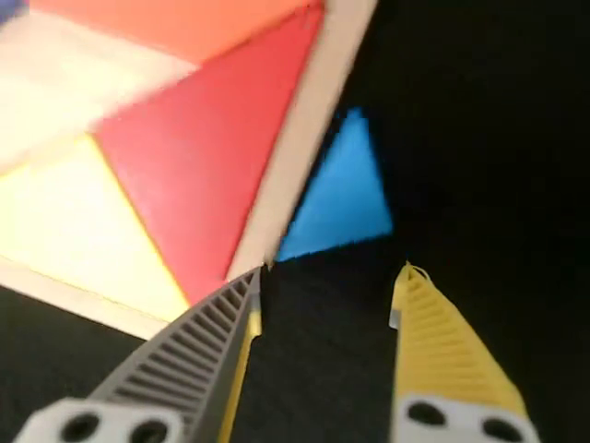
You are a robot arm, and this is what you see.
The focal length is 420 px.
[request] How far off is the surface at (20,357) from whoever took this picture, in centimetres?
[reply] 16.3 centimeters
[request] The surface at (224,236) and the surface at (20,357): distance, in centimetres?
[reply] 10.4 centimeters
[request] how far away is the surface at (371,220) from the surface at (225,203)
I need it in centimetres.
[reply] 4.4 centimeters
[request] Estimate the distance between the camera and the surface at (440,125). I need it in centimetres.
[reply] 11.5 centimeters
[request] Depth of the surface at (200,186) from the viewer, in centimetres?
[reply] 12.2 centimeters
